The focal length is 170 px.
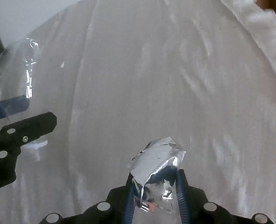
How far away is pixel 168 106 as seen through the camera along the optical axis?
0.657 ft

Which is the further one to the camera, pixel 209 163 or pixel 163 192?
pixel 209 163

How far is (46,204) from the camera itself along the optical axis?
20.0 centimetres

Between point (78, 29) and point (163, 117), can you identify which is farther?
point (78, 29)

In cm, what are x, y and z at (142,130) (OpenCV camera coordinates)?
(0.5, 2.2, 19.8)

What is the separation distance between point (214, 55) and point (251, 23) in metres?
0.110

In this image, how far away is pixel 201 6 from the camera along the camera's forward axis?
0.257 meters

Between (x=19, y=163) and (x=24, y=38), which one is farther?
(x=24, y=38)

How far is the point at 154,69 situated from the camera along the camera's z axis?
0.744 ft

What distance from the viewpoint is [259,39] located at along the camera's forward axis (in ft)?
0.647

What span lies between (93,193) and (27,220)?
0.516 ft

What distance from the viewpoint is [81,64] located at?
0.277m

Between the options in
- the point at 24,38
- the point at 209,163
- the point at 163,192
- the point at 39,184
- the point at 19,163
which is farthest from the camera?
the point at 24,38

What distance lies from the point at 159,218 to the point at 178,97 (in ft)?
0.461

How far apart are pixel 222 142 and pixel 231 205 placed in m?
0.069

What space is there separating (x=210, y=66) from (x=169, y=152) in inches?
5.81

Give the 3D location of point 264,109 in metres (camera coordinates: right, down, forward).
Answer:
(0.148, -0.008, 0.161)

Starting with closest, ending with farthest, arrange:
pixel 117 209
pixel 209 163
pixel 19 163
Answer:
1. pixel 117 209
2. pixel 209 163
3. pixel 19 163

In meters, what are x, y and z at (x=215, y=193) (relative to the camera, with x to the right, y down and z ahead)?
(0.079, 0.083, 0.147)

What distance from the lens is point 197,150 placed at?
0.171 m

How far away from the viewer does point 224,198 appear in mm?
142

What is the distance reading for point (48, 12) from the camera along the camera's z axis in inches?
15.24

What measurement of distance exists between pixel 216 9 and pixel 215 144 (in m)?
0.246
